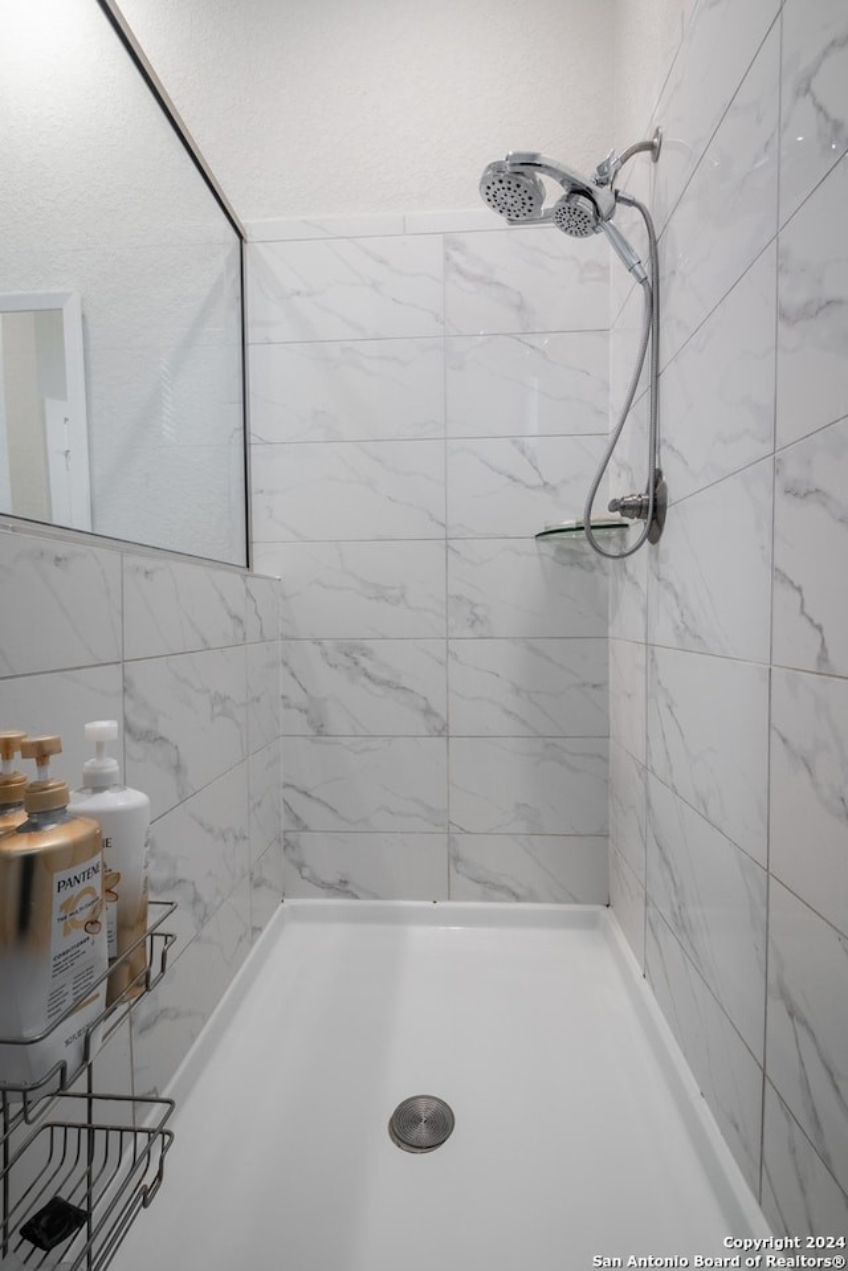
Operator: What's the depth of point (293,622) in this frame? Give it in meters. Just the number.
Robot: 1.762
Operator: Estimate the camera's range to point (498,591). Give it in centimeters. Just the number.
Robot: 171.7
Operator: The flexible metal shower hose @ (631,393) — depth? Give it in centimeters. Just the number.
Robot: 134.3
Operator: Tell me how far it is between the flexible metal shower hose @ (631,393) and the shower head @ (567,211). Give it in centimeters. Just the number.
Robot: 33.6
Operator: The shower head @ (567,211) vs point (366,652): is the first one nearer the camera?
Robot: Yes.
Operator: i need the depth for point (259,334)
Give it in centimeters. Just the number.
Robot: 174.2
